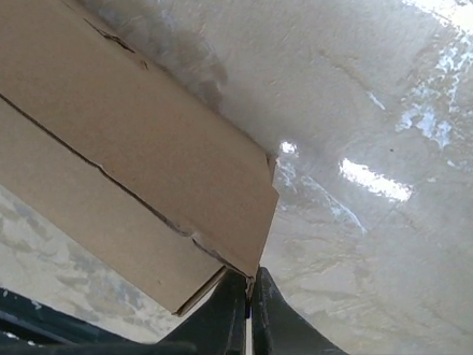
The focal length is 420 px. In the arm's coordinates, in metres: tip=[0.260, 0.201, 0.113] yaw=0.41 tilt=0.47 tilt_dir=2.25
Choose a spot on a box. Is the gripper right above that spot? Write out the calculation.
Box: at (20, 80)
Spot straight below the gripper: (274, 176)
Gap right in the picture ≈ -0.081 m
Gap up in the picture ≈ 0.061 m
Picture right, in the arm's axes = (cos(yaw), sin(yaw)) = (cos(0.41), sin(0.41)) = (0.917, 0.399)
Picture up, in the arm's axes = (-sin(yaw), cos(yaw)) = (-0.399, 0.917)
Move = gap right × picture right + gap up × picture up = -0.081 × (0.917, 0.399) + 0.061 × (-0.399, 0.917) = (-0.099, 0.024) m
Goal = tip + move = (0.260, 0.201) + (-0.099, 0.024) = (0.161, 0.225) m
Distance to move = √((-0.099)² + 0.024²) = 0.102 m
Lined up (within 0.02 m)? 0.102 ≥ 0.02, so no
